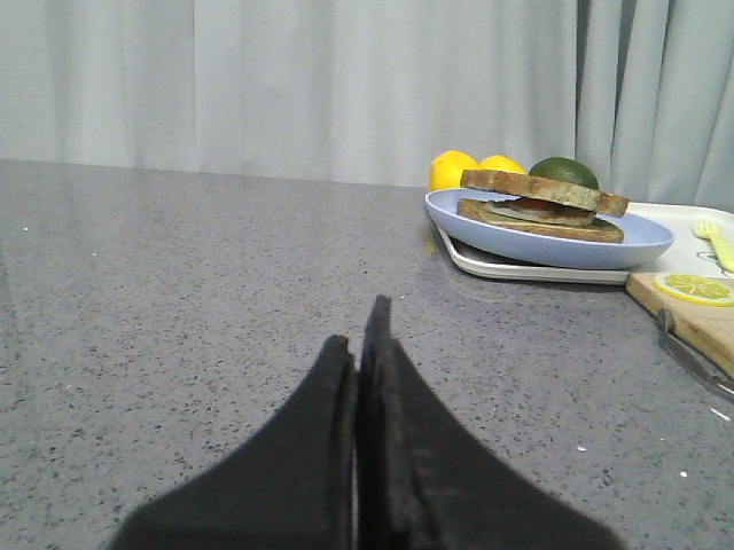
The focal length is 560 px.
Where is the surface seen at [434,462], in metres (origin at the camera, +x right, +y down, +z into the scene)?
(0.009, 0.027, 0.073)

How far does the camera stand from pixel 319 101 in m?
0.752

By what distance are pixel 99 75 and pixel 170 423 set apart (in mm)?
614

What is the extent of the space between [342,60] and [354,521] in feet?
2.258

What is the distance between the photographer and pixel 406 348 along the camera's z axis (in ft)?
1.147

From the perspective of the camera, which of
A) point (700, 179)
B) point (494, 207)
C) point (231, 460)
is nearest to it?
point (231, 460)

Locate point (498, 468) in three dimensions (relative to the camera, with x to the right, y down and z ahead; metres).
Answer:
(0.017, 0.028, 0.072)

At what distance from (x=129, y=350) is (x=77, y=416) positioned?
64 mm

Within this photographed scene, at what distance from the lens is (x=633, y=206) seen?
71.5 cm

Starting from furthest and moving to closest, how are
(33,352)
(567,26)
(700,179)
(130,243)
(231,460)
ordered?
(700,179) → (567,26) → (130,243) → (33,352) → (231,460)

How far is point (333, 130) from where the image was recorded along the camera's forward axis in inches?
30.19

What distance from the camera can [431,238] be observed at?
573mm

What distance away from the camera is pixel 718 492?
24.7cm

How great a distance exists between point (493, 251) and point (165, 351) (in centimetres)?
27.0

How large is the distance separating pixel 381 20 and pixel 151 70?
0.990 feet

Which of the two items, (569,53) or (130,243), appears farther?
(569,53)

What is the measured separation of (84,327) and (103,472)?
0.460 ft

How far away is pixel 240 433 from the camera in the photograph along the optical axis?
10.29 inches

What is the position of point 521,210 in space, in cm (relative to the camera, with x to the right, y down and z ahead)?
(14.2, -3.6, 52.0)

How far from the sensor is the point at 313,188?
0.745m

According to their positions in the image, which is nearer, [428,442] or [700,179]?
[428,442]

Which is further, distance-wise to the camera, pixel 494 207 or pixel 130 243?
pixel 494 207

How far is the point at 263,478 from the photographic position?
0.066m
